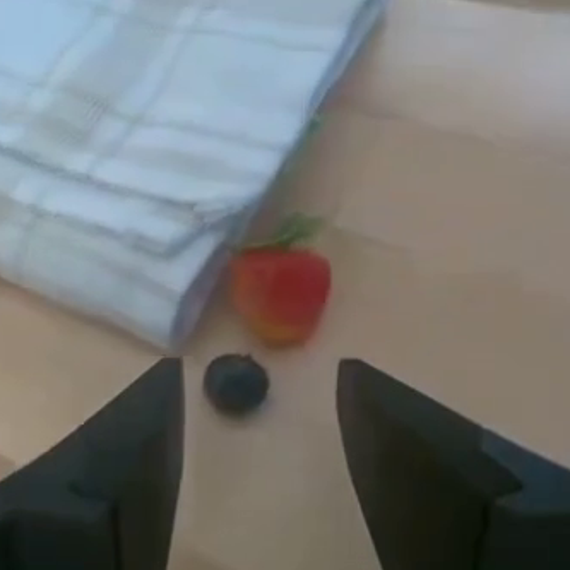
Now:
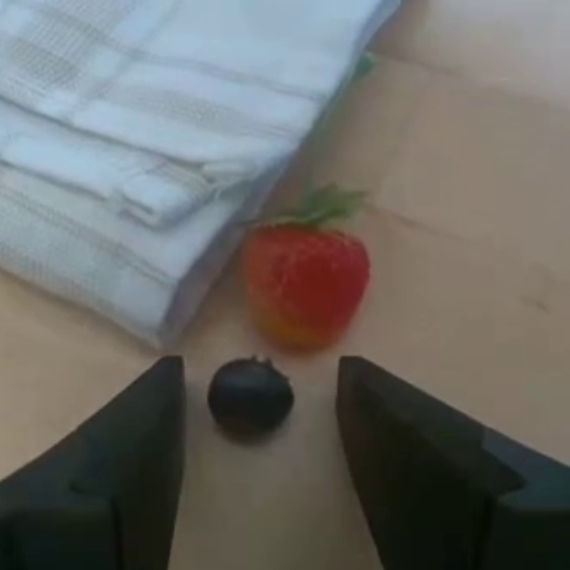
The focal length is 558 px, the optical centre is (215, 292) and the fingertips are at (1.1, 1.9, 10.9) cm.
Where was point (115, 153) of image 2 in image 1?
[125, 199]
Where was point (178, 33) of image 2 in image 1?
[169, 102]
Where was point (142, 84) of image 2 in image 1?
[144, 144]
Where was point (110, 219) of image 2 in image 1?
[126, 252]
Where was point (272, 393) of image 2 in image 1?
[253, 380]
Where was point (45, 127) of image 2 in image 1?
[69, 182]
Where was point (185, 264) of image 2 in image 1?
[186, 283]
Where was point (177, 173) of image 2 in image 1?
[174, 213]
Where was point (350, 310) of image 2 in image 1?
[318, 312]
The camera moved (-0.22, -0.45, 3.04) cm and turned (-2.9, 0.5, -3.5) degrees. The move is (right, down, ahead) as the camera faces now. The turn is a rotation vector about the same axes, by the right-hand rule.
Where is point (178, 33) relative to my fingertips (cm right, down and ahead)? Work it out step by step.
In image 1: (169, 102)
Lens distortion: small
Corrected for the turn = (169, 102) rotated by (2.9, -0.5, 3.5) degrees = (176, 67)
Parallax in y = 67 - 33 = 34 px
Pixels from centre = 67 - 292 = -225 px
Depth = (focal length * move down - pixels from centre * move ahead) / parallax = (558 * (-0.45) - (-225) * 3.04) / 34 = (-251.1 - (-684)) / 34 = 432.9 / 34 = 12.7 cm
Right of the camera = (x - centre x) * depth / focal length = (178 - 215) * 12.7 / 558 = -0.8 cm
Down from the camera = (y - centre y) * depth / focal length = (33 - 292) * 12.7 / 558 = -5.9 cm
From the fingertips = (right, down, depth) - fingertips = (-0.8, -5.9, 12.7) - (1.1, 1.9, 10.9) = (-1.9, -7.8, 1.8) cm
Between the fingers? no
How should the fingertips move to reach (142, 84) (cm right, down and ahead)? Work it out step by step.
In image 1: (144, 144)
Lens distortion: small
Corrected for the turn = (144, 144) rotated by (2.9, -0.5, 3.5) degrees = (148, 109)
Parallax in y = 109 - 84 = 25 px
Pixels from centre = 109 - 292 = -183 px
Depth = (focal length * move down - pixels from centre * move ahead) / parallax = (558 * (-0.45) - (-183) * 3.04) / 25 = (-251.1 - (-556.32)) / 25 = 305.22 / 25 = 12.2 cm
Right of the camera = (x - centre x) * depth / focal length = (142 - 215) * 12.2 / 558 = -1.6 cm
Down from the camera = (y - centre y) * depth / focal length = (84 - 292) * 12.2 / 558 = -4.5 cm
From the fingertips = (right, down, depth) - fingertips = (-1.6, -4.5, 12.2) - (1.1, 1.9, 10.9) = (-2.7, -6.4, 1.3) cm
Between the fingers? no
